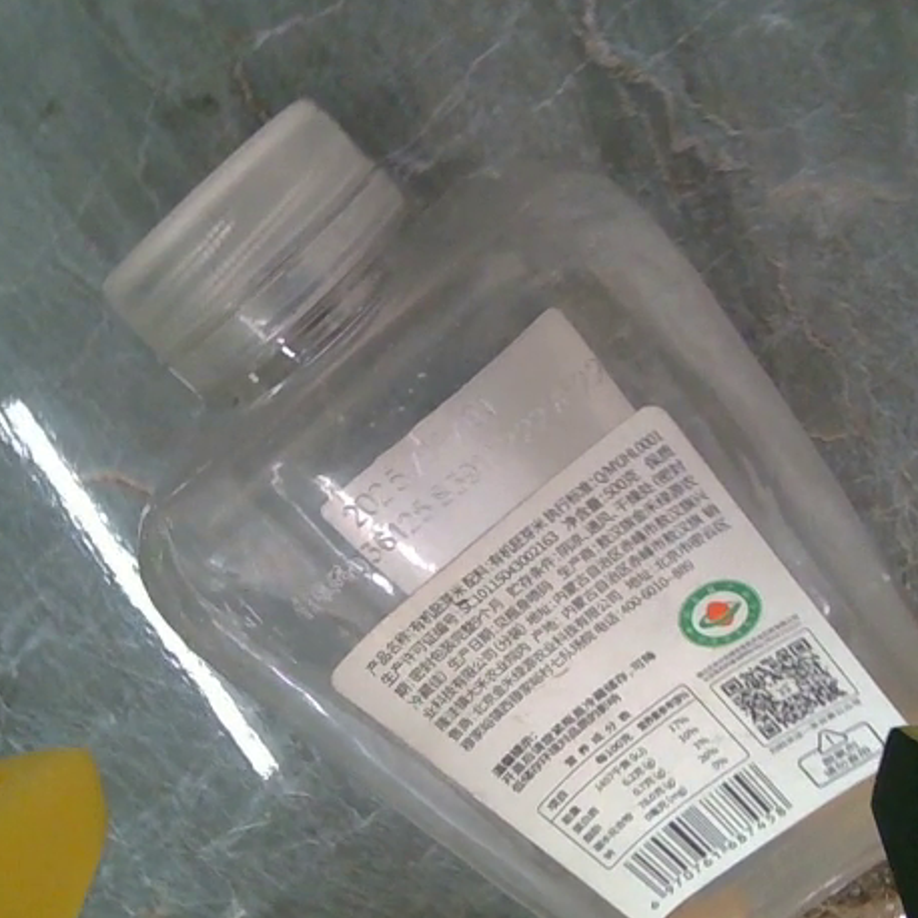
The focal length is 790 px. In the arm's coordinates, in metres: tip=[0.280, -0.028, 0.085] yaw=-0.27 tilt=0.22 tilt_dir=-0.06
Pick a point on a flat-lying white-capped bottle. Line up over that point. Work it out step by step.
Flat-lying white-capped bottle: at (506, 596)
Going straight down, the gripper lands at: (453, 661)
Gap right in the picture ≈ 0.008 m
Gap up in the picture ≈ 0.010 m
Picture right, in the arm's axes = (cos(yaw), sin(yaw)) = (cos(-0.27), sin(-0.27)) = (0.964, -0.267)
Picture up, in the arm's axes = (-sin(yaw), cos(yaw)) = (0.267, 0.964)
Move = gap right × picture right + gap up × picture up = 0.008 × (0.964, -0.267) + 0.010 × (0.267, 0.964) = (0.010, 0.008) m
Goal = tip + move = (0.280, -0.028) + (0.010, 0.008) = (0.290, -0.020) m
Length of the move = √(0.010² + 0.008²) = 0.013 m
Lined up before moving (within 0.02 m)? 0.013 < 0.02, so yes
